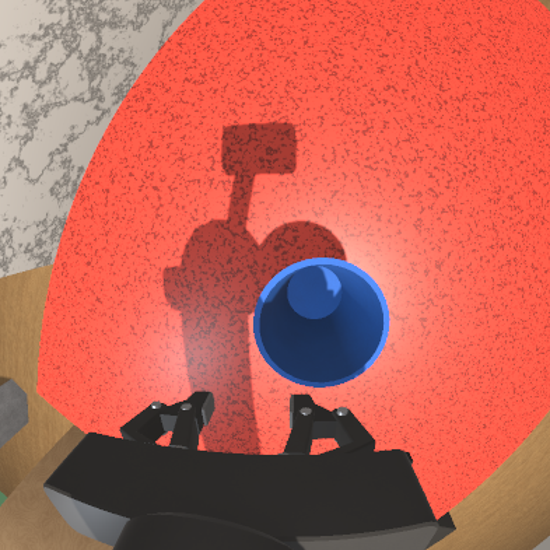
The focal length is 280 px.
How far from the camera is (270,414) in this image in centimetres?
22.6

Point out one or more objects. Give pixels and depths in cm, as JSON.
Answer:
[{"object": "cup", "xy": [321, 322], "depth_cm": 19.8}]

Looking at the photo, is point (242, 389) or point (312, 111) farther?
point (242, 389)

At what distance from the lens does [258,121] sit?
7.46 inches

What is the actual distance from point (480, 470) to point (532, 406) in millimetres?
105

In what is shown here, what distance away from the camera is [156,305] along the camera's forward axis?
0.718ft

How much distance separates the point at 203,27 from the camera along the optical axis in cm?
17.8

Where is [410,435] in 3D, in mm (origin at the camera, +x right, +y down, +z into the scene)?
(132, 153, 219)

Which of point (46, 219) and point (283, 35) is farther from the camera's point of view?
point (46, 219)

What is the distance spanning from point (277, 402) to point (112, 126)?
0.925ft

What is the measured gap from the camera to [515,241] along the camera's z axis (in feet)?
0.60

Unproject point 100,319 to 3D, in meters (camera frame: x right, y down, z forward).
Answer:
(-0.163, 0.036, 0.226)

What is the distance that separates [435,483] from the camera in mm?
228

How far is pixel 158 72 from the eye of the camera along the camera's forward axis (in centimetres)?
18.7

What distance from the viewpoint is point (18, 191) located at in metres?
0.35

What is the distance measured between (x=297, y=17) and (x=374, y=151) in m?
0.14

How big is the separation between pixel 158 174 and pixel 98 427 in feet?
0.92
